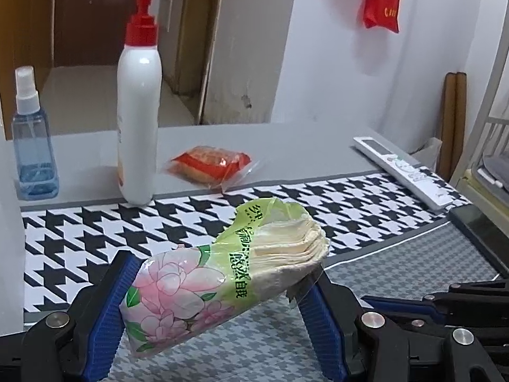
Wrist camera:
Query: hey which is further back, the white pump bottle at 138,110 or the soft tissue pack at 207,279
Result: The white pump bottle
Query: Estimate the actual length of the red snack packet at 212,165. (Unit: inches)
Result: 3.1 inches
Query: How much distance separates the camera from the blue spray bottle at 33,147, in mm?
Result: 270 millimeters
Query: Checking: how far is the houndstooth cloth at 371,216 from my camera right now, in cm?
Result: 34.1 centimeters
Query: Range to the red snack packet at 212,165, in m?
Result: 0.349 meters
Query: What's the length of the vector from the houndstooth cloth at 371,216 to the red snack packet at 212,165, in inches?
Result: 7.5 inches
